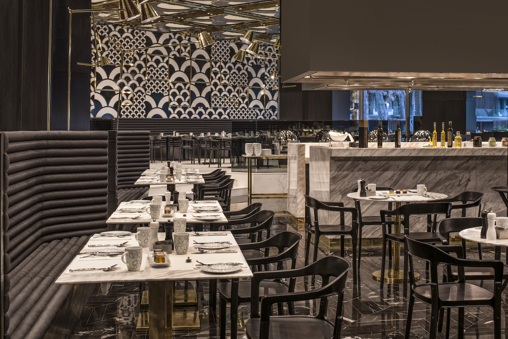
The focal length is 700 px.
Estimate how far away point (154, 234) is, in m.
3.56
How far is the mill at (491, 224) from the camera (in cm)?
375.3
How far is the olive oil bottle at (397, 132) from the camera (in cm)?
838.0
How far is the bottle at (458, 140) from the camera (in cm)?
829.5
